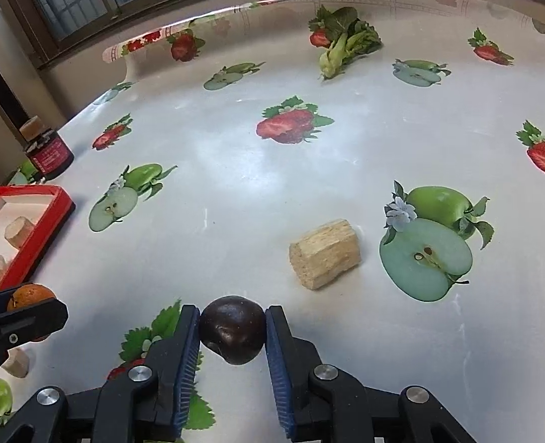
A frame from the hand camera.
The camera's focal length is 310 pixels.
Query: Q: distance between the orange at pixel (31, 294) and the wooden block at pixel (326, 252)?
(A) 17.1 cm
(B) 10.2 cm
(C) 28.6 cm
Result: A
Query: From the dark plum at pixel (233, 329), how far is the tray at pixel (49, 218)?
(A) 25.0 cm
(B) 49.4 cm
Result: A
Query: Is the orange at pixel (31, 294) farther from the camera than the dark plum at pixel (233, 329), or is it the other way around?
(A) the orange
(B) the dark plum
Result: A
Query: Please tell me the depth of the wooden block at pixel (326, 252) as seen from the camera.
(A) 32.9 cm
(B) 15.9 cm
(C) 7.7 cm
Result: B
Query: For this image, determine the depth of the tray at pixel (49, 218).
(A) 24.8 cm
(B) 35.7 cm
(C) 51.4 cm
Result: A
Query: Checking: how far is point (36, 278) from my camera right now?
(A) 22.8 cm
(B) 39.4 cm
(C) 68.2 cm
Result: A
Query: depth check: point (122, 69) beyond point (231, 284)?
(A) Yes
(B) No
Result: A
